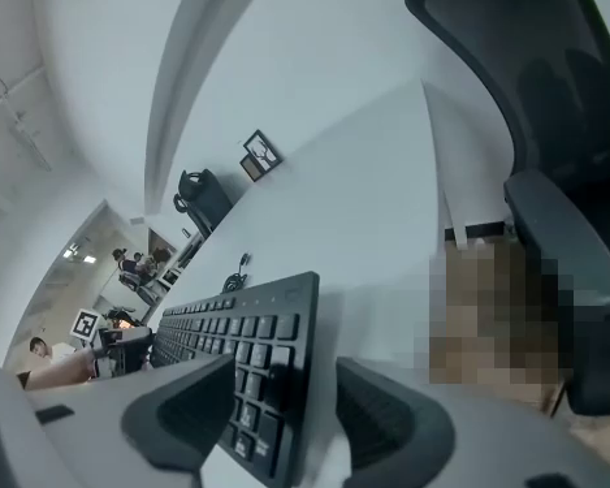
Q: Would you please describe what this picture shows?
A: A tilted wide-angle view shows a gripper's two dark-tipped jaws by a black keyboard on a white desk, with a dark chair and a pixelated patch on the right and people in the background on the left.
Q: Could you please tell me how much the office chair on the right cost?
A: I'm afraid the photo doesn't show what the chair cost, so I can't tell.
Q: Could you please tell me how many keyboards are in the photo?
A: One keyboard.
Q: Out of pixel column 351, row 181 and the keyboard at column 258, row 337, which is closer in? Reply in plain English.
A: I'd say the keyboard at column 258, row 337.
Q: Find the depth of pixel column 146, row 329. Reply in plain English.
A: I'd say 310 millimetres.
